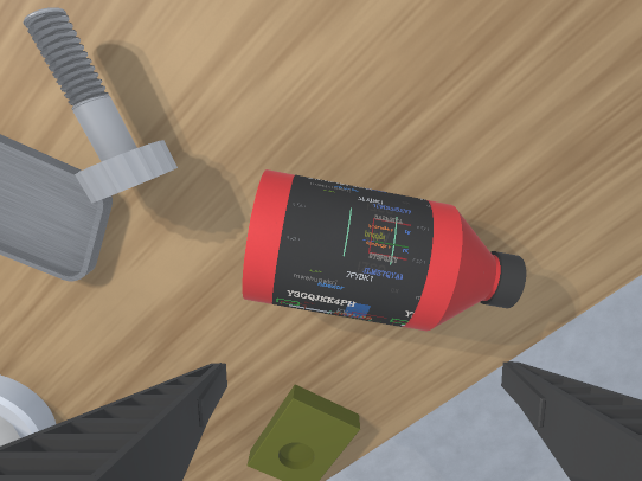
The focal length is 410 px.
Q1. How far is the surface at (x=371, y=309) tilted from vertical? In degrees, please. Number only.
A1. 60

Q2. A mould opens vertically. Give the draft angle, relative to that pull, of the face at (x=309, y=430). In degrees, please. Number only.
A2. 90

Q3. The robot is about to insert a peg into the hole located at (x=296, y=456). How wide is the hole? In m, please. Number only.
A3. 0.028

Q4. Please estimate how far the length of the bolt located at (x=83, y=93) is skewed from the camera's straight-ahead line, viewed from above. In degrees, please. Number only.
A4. 24

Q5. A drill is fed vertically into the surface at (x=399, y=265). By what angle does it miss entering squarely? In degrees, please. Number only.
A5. 16

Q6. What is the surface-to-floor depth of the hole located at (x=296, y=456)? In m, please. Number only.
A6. 0.007

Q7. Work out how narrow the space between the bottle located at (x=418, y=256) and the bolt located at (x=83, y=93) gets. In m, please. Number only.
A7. 0.049

